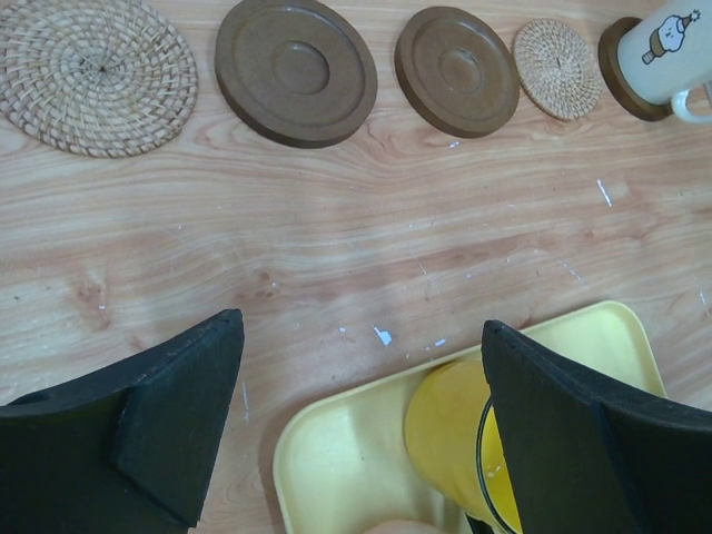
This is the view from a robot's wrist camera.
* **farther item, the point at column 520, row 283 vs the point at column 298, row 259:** the point at column 520, row 283
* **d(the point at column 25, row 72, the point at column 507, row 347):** 28.1 centimetres
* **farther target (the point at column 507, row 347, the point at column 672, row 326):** the point at column 672, row 326
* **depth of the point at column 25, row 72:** 23.2 centimetres
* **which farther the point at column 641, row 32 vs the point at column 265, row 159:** the point at column 641, row 32
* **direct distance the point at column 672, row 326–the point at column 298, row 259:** 34.0 centimetres
